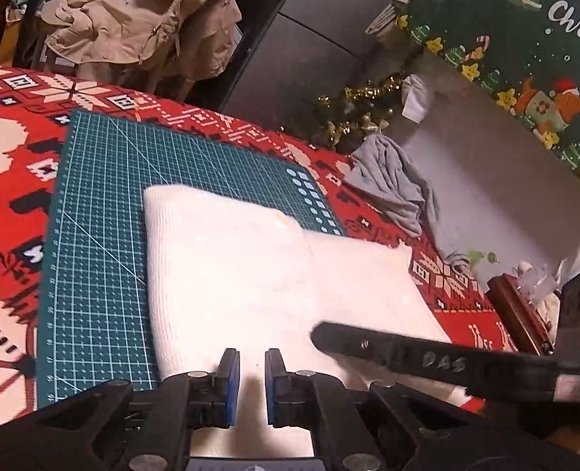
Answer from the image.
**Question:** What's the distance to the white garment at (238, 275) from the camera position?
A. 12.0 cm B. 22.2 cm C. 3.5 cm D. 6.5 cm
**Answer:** B. 22.2 cm

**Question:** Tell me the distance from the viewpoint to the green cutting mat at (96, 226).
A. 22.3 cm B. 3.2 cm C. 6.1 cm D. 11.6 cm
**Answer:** A. 22.3 cm

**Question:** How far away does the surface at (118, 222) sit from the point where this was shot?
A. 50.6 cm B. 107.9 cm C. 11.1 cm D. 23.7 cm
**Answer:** D. 23.7 cm

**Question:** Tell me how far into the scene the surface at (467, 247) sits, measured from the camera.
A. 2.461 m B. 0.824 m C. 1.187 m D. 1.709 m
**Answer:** C. 1.187 m

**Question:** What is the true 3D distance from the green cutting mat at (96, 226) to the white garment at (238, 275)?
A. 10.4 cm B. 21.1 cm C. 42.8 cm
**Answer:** A. 10.4 cm

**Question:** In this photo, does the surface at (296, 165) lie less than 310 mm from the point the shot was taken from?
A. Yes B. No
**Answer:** B. No

